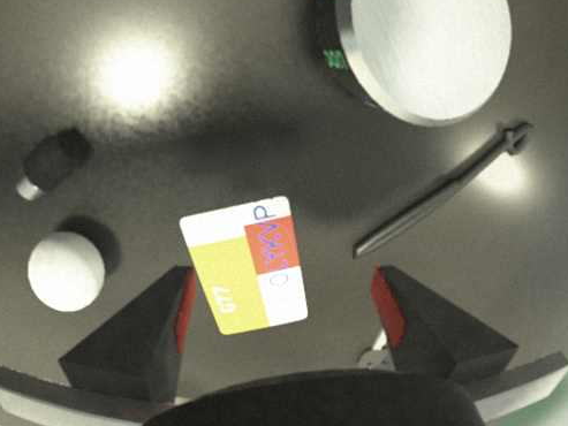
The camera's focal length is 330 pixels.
distance from the card at (248,264) to the plug at (47,166) - 11.1 cm.
the can at (415,22) depth from viewpoint - 9.9 cm.
camera proximity the plug at (47,166) vs the key at (373,352) - The plug.
distance from camera to the ball at (66,271) - 12.3 cm.
